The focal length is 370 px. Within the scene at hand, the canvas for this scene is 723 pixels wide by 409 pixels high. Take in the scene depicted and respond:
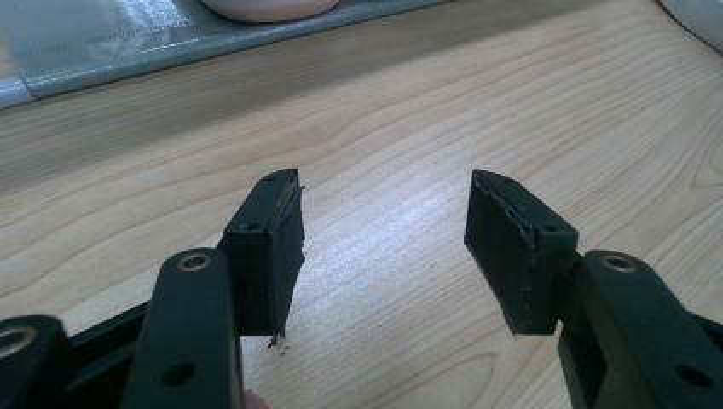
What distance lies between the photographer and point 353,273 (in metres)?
0.152

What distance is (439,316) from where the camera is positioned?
5.87 inches

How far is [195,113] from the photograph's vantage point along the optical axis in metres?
0.178

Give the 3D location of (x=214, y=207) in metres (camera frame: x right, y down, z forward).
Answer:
(-0.061, 0.001, 0.155)

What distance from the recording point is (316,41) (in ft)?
0.729

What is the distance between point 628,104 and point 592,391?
0.839 ft

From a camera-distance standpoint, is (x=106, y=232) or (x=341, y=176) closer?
(x=106, y=232)

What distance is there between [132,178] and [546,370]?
0.187m

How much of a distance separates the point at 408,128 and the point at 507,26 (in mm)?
144

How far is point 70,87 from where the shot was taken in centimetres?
17.0

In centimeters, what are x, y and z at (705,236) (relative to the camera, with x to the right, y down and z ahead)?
(18.8, 1.8, 20.0)

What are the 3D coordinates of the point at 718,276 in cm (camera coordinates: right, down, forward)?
(18.3, 3.7, 18.7)

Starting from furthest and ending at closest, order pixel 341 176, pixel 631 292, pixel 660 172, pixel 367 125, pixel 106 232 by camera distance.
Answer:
pixel 660 172
pixel 367 125
pixel 341 176
pixel 106 232
pixel 631 292

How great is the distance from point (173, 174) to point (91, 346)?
0.108 meters

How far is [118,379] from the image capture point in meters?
0.063

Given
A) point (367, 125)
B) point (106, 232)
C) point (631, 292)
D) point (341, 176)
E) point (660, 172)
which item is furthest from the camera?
point (660, 172)

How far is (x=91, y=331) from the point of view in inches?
2.60

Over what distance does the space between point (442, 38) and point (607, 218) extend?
0.152m

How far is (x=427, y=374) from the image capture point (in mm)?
137

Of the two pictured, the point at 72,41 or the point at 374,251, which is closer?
the point at 374,251

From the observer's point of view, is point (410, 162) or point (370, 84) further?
point (370, 84)

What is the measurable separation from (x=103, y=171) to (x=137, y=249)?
0.041 m

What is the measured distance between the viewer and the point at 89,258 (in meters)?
0.135
